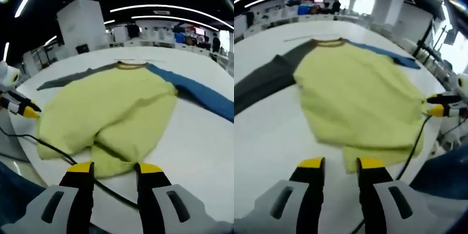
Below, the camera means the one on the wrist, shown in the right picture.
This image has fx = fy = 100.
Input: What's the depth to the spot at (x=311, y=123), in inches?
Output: 5.4 inches.
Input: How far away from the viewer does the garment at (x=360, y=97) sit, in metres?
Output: 0.177 metres.
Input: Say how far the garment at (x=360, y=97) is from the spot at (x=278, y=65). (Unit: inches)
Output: 8.3 inches.
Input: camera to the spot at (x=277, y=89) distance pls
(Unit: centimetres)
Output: 15.2 centimetres.
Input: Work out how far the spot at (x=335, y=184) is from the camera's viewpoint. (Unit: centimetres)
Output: 10.8 centimetres.
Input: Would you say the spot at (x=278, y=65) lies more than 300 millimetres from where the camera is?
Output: No.
